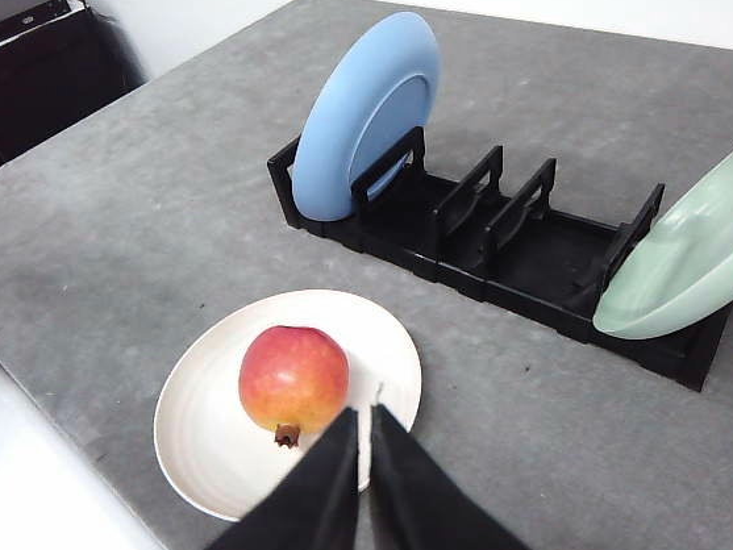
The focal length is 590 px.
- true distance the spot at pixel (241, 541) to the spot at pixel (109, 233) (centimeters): 65.1
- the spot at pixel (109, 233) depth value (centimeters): 66.6
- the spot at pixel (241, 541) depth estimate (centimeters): 7.9
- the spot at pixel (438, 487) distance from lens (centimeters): 9.0
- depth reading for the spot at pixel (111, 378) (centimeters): 51.0
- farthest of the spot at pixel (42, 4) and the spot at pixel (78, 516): spot at pixel (42, 4)
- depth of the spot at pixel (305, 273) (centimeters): 56.8
